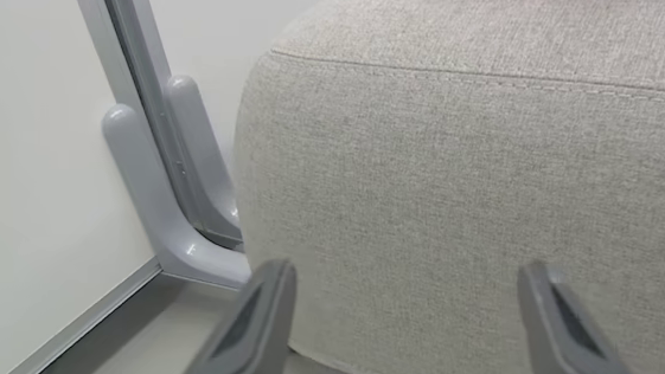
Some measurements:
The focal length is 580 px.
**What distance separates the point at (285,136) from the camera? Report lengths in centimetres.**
36

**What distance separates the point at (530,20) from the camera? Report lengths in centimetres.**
29

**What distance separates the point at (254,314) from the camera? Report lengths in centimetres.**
10

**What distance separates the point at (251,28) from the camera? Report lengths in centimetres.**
74

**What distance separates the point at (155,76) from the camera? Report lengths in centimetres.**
63

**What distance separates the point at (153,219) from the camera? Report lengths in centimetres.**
65

